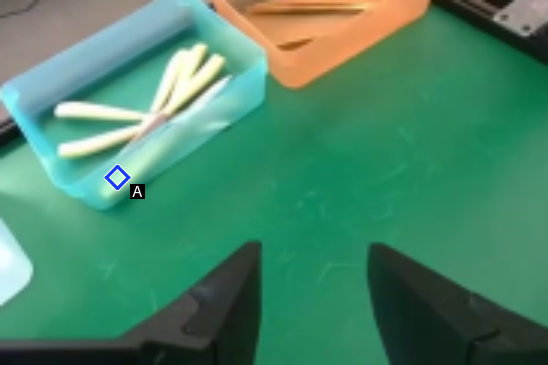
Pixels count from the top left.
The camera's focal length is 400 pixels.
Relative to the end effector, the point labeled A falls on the left.
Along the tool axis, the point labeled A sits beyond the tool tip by 0.28m.
